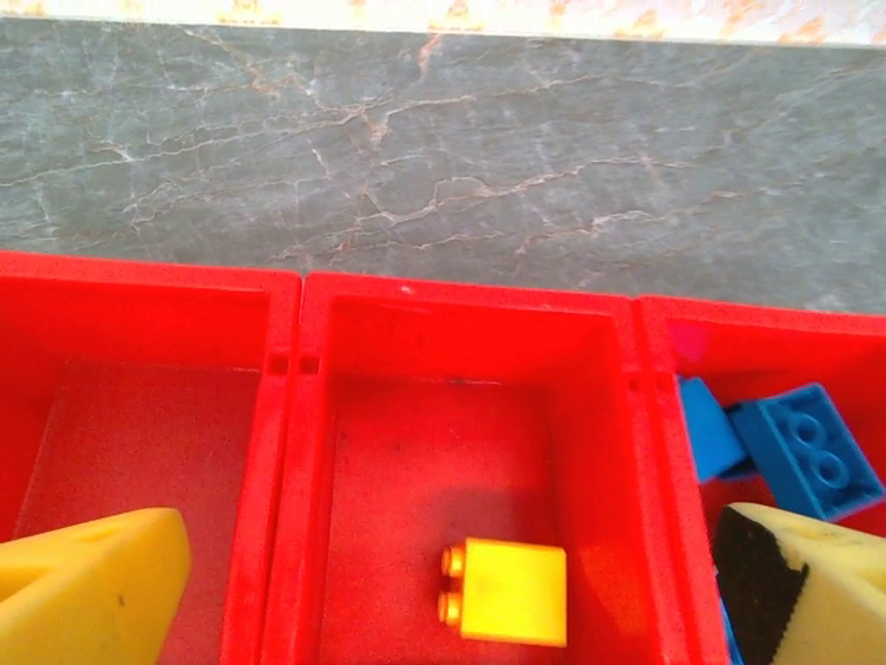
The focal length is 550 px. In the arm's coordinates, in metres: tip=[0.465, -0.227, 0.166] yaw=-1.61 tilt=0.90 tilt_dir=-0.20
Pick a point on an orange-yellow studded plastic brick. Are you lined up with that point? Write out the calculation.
Orange-yellow studded plastic brick: pixel (505, 596)
Where the gripper would land if lowered vertically: (380, 566)
Error right in the image ≈ 0.042 m
Error up in the image ≈ -0.011 m
Image right, in the arm's axes = (cos(yaw), sin(yaw)) = (cos(-1.61), sin(-1.61)) = (-0.039, -0.999)
Image up, in the arm's axes = (-sin(yaw), cos(yaw)) = (0.999, -0.039)
Move = error right × image right + error up × image up = 0.042 × (-0.039, -0.999) + (-0.011) × (0.999, -0.039) = (-0.013, -0.042) m
Target = tip + move = (0.465, -0.227) + (-0.013, -0.042) = (0.452, -0.269) m
Distance to move = √((-0.013)² + (-0.042)²) = 0.044 m
Lined up (within 0.02 m)? 0.044 ≥ 0.02, so no
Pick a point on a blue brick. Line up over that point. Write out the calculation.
Blue brick: pixel (820, 477)
Where the gripper would land if lowered vertically: (380, 566)
Error right in the image ≈ 0.162 m
Error up in the image ≈ 0.028 m
Image right, in the arm's axes = (cos(yaw), sin(yaw)) = (cos(-1.61), sin(-1.61)) = (-0.039, -0.999)
Image up, in the arm's axes = (-sin(yaw), cos(yaw)) = (0.999, -0.039)
Move = error right × image right + error up × image up = 0.162 × (-0.039, -0.999) + 0.028 × (0.999, -0.039) = (0.022, -0.163) m
Target = tip + move = (0.465, -0.227) + (0.022, -0.163) = (0.487, -0.390) m
Distance to move = √(0.022² + (-0.163)²) = 0.164 m
Lined up before the move (within 0.02 m)? 0.164 ≥ 0.02, so no
